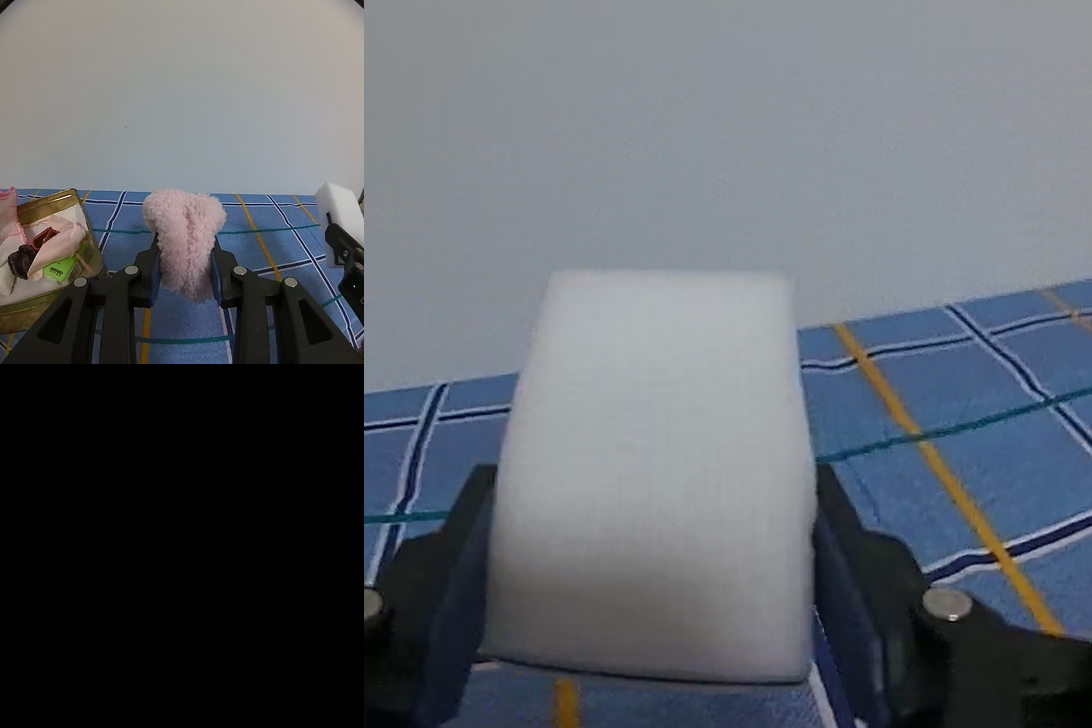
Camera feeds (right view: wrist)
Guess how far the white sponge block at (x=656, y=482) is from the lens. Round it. Around 11 centimeters
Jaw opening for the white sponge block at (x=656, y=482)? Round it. Around 6 centimeters
